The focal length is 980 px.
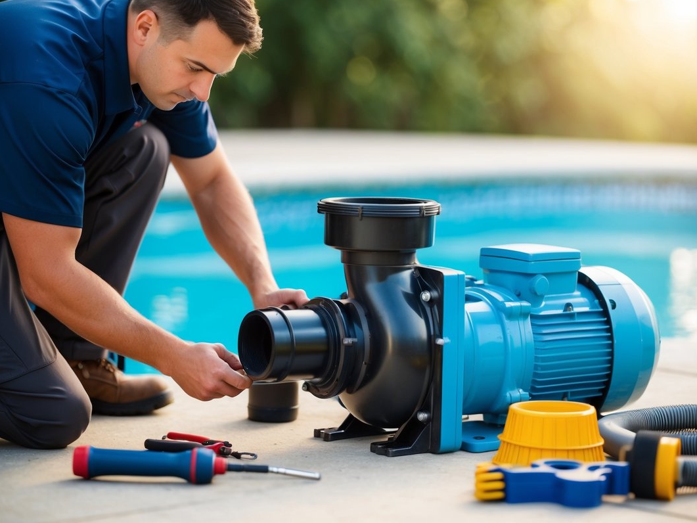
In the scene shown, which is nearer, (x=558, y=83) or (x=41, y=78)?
(x=41, y=78)

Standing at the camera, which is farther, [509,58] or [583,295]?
[509,58]

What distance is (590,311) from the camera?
253cm

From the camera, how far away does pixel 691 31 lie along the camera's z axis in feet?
47.9

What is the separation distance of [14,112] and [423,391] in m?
1.09

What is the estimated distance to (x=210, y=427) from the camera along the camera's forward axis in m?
2.59

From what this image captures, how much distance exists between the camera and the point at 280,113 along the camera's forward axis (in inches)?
581

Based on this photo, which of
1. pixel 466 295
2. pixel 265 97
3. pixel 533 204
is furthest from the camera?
pixel 265 97

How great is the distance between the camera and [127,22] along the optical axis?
2.32m

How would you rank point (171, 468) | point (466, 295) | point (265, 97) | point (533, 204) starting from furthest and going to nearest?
point (265, 97)
point (533, 204)
point (466, 295)
point (171, 468)

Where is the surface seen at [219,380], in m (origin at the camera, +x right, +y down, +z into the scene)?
(-0.28, 0.26, 2.16)

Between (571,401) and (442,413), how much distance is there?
0.33 m

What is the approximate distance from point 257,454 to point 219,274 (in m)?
4.16

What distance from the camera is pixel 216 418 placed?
2.70 m

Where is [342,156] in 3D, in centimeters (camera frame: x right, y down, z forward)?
(-6, -101, 941)

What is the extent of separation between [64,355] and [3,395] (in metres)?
0.38

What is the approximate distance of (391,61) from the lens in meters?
14.2

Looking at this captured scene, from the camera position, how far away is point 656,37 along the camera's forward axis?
1481 centimetres

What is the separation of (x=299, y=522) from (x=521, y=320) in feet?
2.79

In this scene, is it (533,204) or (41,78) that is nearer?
(41,78)

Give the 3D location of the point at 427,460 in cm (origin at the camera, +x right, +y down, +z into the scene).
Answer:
(18, 46, 226)

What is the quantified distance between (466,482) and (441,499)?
0.44ft

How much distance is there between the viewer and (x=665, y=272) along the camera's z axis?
21.8 ft
